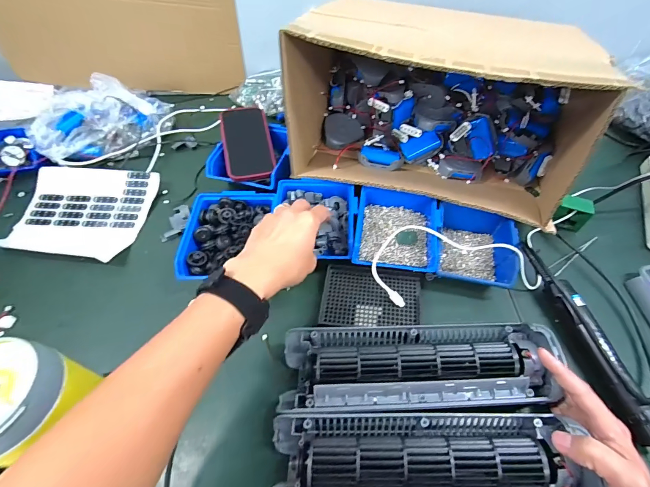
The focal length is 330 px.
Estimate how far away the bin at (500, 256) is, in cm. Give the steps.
Opposite edges: (478, 209), (478, 284)
Actual span ~ 11.1 cm
Apparent span = 284 - 209 = 75 px
Distance from the camera = focal length * actual span / apparent span = 330 * 11.1 / 75 = 48.8 cm
